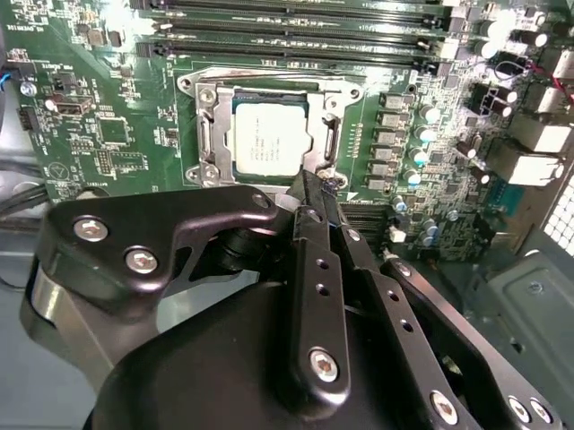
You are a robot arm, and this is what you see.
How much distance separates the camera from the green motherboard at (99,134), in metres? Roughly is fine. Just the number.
0.21
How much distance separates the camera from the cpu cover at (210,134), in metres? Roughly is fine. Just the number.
0.21
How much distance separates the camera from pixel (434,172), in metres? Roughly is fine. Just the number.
0.23
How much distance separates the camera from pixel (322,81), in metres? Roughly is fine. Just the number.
0.19
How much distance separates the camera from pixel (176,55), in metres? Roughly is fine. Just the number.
0.19
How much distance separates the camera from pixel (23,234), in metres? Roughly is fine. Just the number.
0.26
